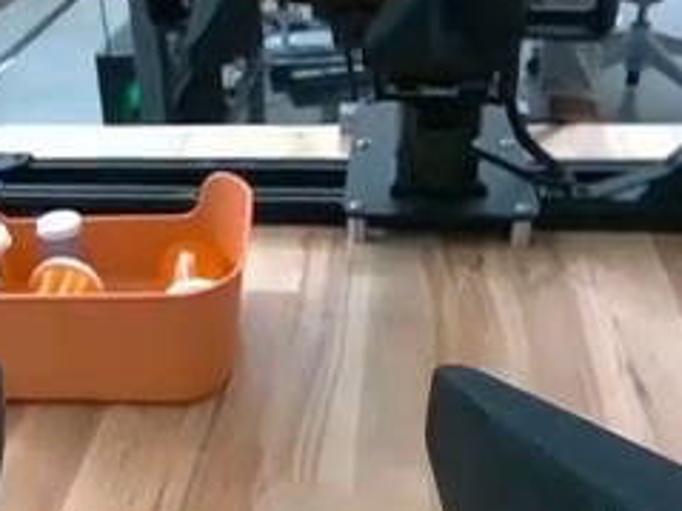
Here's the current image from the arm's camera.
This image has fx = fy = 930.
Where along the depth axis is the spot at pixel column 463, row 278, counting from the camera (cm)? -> About 60 centimeters from the camera.
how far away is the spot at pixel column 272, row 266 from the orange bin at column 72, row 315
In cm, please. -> Roughly 19 centimeters in a straight line.
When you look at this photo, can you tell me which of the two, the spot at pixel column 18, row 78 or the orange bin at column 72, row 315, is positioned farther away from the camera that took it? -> the spot at pixel column 18, row 78
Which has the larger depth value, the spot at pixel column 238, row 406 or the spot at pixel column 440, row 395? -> The spot at pixel column 238, row 406, it's more distant.
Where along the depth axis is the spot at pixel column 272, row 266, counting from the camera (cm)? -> Close to 61 centimeters.
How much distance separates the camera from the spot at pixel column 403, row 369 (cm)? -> Looks like 52 centimeters.
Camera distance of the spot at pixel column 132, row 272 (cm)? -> Estimated at 57 centimeters.
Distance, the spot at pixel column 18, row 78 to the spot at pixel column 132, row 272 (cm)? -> Roughly 309 centimeters.
